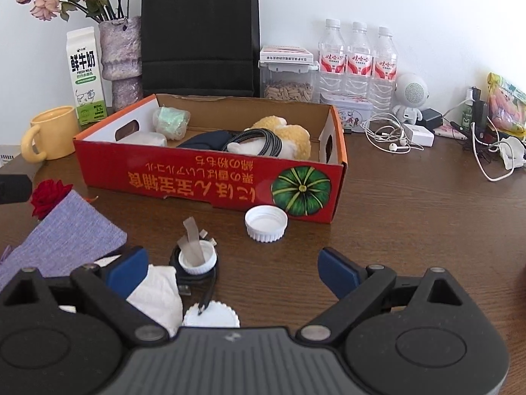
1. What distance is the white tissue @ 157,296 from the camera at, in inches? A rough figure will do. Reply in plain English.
Maybe 7 inches.
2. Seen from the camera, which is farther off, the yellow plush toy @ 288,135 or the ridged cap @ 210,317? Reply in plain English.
The yellow plush toy is further.
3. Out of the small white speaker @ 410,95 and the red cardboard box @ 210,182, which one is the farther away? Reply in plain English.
The small white speaker, by depth.
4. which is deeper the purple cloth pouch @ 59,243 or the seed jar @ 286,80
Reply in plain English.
It's the seed jar.
